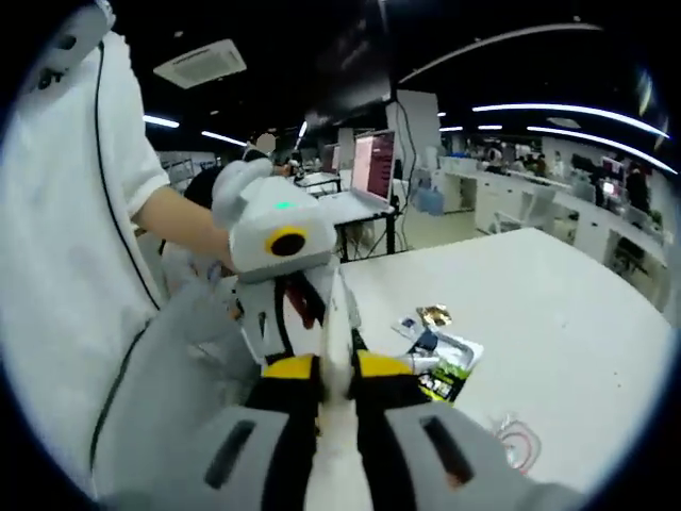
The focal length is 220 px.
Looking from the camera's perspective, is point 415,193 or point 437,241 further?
point 415,193

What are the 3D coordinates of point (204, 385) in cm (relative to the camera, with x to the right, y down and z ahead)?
(-17.1, 16.9, 21.2)

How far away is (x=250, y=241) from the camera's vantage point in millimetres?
128

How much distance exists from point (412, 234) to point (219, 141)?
5.164 meters

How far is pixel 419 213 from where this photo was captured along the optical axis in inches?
138.26

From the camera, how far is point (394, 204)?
0.666 meters

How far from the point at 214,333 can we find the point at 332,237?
0.855 ft

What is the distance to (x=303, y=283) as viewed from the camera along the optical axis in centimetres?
17.2

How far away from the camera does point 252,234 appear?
12.5cm

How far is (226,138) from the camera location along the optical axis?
4.568 m

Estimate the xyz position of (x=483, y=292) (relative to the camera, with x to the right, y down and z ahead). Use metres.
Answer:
(0.345, 0.089, 0.443)

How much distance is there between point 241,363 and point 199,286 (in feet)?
0.468

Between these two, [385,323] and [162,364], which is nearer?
[162,364]

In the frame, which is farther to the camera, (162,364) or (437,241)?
(437,241)

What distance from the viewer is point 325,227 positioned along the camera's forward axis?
141 mm

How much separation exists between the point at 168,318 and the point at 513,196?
2.777m

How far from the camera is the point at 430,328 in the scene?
1.228 ft

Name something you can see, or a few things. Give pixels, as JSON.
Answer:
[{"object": "tube", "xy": [335, 319]}]
